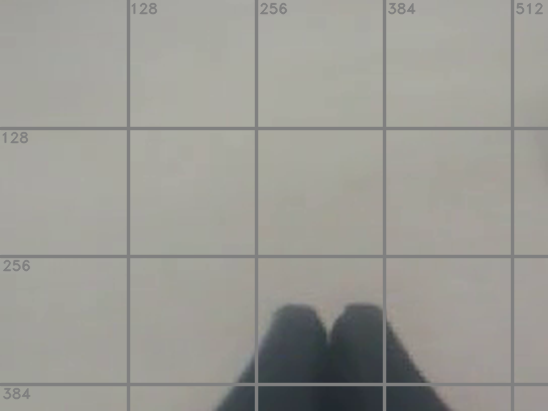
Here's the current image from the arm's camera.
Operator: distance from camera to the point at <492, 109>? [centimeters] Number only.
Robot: 50.7
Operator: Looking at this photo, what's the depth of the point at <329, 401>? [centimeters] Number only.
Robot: 9.3
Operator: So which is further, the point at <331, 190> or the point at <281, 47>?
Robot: point at <281, 47>
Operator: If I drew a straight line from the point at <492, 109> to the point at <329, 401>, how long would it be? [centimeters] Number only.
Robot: 43.3
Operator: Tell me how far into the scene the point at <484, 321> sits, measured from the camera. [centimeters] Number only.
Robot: 38.8
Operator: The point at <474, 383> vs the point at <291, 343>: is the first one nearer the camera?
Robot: no
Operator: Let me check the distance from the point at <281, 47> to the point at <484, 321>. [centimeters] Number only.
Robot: 25.2
